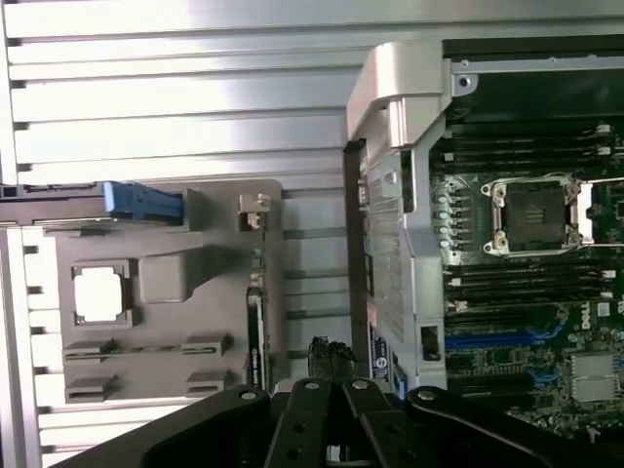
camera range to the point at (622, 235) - 36.9cm
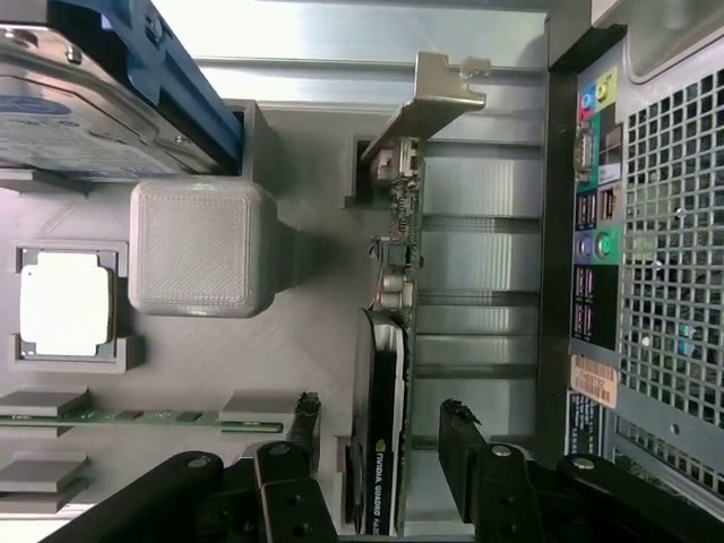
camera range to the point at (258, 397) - 23.4cm
